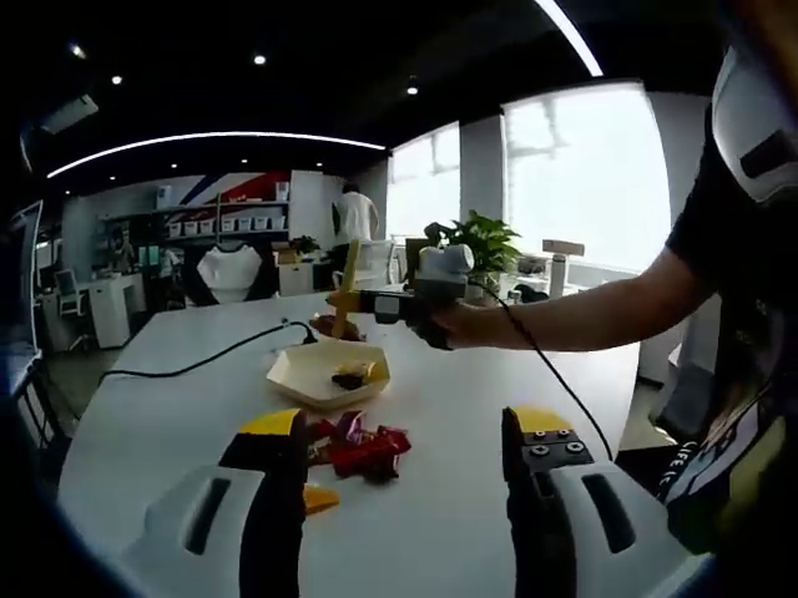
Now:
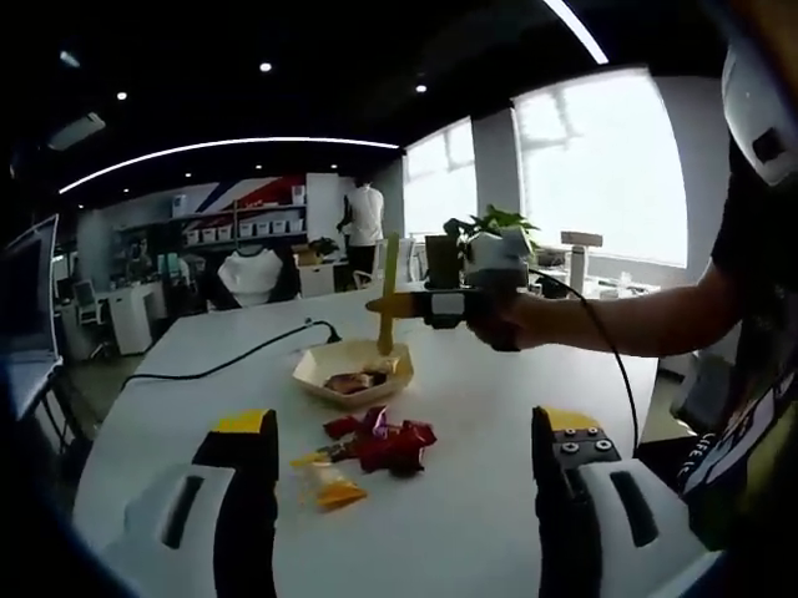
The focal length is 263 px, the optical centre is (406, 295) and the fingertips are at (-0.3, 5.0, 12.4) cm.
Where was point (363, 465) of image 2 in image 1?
[337, 471]
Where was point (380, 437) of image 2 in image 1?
[354, 443]
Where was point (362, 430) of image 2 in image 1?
[336, 435]
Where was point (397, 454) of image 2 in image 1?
[371, 460]
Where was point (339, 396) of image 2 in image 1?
[314, 399]
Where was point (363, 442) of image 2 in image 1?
[337, 448]
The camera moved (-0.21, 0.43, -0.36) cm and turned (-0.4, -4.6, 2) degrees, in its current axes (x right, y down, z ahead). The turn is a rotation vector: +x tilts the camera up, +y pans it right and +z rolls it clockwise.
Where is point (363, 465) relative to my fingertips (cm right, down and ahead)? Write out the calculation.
Same point in image 1: (337, 471)
Lens distortion: too large to triangulate
Depth by eye ≈ 23.0 cm
Right of the camera ≈ -4.4 cm
Down from the camera ≈ 17.7 cm
Offset = (right, down, depth) − fingertips = (-4.4, 17.7, 23.0) − (-0.3, 5.0, 12.4) = (-4.1, 12.7, 10.6) cm
Between the fingers? no
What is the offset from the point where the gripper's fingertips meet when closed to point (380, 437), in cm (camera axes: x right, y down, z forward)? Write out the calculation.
Same point in image 1: (354, 443)
Lens distortion: too large to triangulate
Depth by eye ≈ 25.9 cm
Right of the camera ≈ -2.8 cm
Down from the camera ≈ 15.7 cm
Offset = (right, down, depth) − fingertips = (-2.8, 15.7, 25.9) − (-0.3, 5.0, 12.4) = (-2.5, 10.7, 13.5) cm
Between the fingers? no
